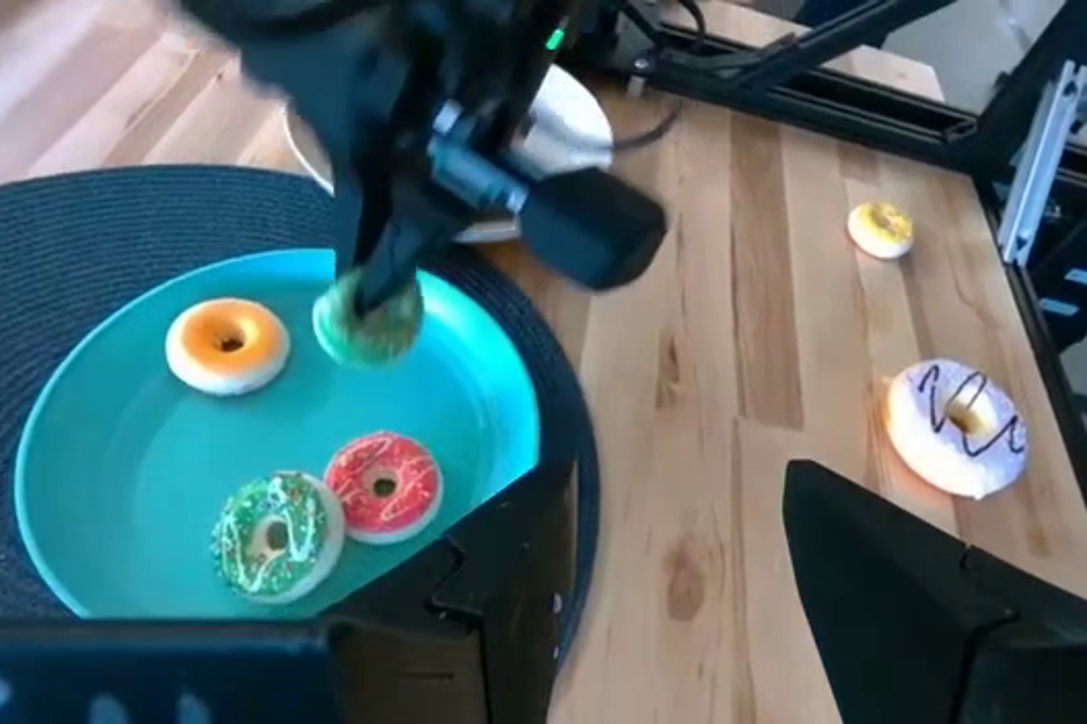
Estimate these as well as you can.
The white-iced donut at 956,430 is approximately 84 millimeters in width.
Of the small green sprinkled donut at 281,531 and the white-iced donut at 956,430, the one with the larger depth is the white-iced donut.
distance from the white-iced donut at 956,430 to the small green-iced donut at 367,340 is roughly 315 millimeters
